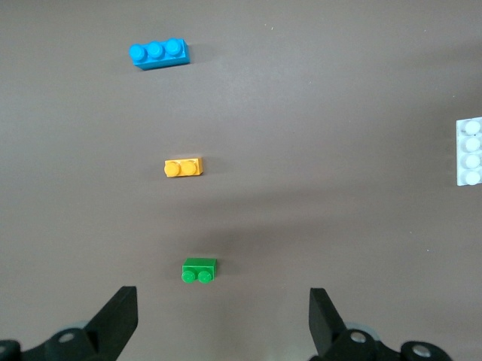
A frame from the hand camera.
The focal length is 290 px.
Input: Tell me if the green brick at 196,268 would slide into a 10 centimeters opening without touching the sides. (Y/N)
Output: Y
Input: Camera-to-yellow block at 175,167 range? Measure in centimetres. Round it.
Output: 53 centimeters
